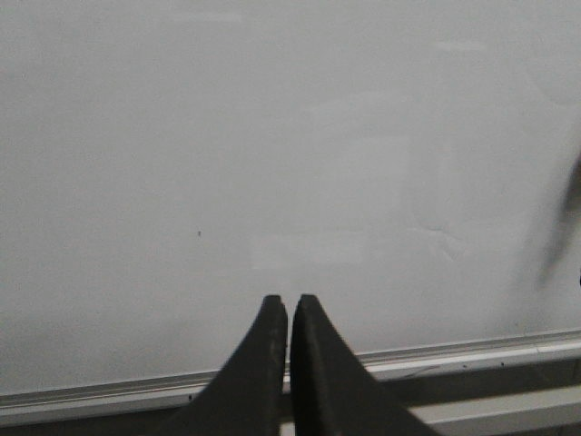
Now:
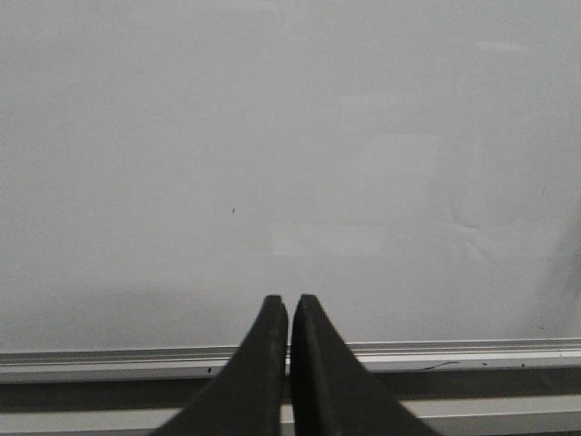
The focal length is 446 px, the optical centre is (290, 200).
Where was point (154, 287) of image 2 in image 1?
[128, 311]
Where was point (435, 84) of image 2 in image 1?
[399, 90]
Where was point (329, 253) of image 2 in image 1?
[306, 263]
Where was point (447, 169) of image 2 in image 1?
[416, 172]
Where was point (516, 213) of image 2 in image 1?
[484, 211]
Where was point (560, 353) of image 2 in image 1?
[537, 349]
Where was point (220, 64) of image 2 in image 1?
[187, 77]
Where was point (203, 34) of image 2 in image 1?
[169, 48]
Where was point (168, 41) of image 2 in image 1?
[133, 56]
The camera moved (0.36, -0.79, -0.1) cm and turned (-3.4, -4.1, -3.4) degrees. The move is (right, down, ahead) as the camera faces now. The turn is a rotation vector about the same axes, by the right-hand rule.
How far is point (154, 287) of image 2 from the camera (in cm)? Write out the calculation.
Match in image 1: (128, 311)
Lens distortion: small
With the camera's turn undone = (128, 311) rotated by (3.4, 4.1, 3.4) degrees = (160, 273)
Shift in y = 273 - 287 = -14 px
Pixels from centre = 273 - 200 = 73 px
Depth = (focal length * move down - pixels from centre * move ahead) / shift = (446 * (-0.79) - 73 * (-0.1)) / (-14) = (-352.34 - (-7.3)) / (-14) = -345.04 / (-14) = 24.6 cm
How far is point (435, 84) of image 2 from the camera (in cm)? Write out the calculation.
Match in image 1: (399, 90)
Lens distortion: small
With the camera's turn undone = (399, 90) rotated by (3.4, 4.1, 3.4) degrees = (443, 67)
Shift in y = 67 - 84 = -17 px
Pixels from centre = 67 - 200 = -133 px
Depth = (focal length * move down - pixels from centre * move ahead) / shift = (446 * (-0.79) - (-133) * (-0.1)) / (-17) = (-352.34 - 13.3) / (-17) = -365.64 / (-17) = 21.5 cm
